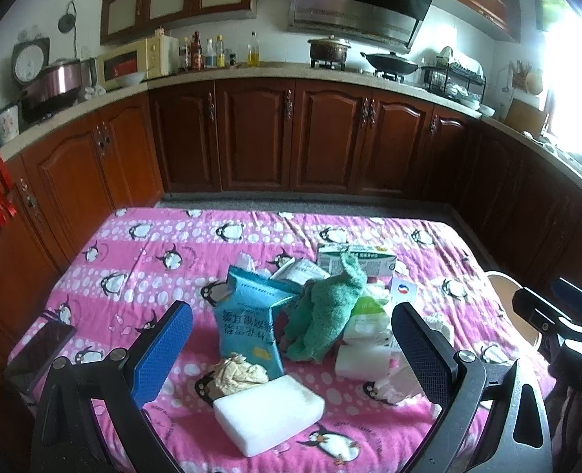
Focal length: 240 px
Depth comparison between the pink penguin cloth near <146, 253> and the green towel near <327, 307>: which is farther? the pink penguin cloth
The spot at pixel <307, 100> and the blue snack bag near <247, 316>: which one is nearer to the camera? the blue snack bag near <247, 316>
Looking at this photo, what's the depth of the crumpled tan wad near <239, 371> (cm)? about 21.4 cm
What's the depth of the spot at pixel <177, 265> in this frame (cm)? about 36.5 cm
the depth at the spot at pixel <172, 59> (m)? about 1.086 m
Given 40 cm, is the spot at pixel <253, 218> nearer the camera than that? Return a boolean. false
